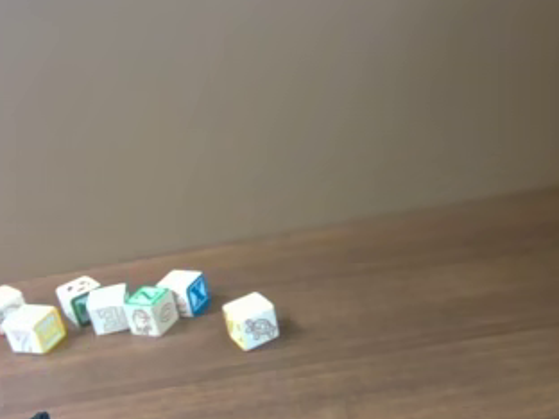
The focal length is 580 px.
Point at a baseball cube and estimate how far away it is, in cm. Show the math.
Position in the image: (249, 312)
Endpoints: (243, 298), (261, 345)
Span in pixels = √((261 − 243)² + (345 − 298)²) = 50 px
Real span ≈ 3.9 cm
Depth = focal length × real span ÷ span in pixels = 580 × 3.9 ÷ 50 = 45.2 cm
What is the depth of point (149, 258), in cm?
62.4
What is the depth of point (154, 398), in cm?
40.7
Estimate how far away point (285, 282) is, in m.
0.539
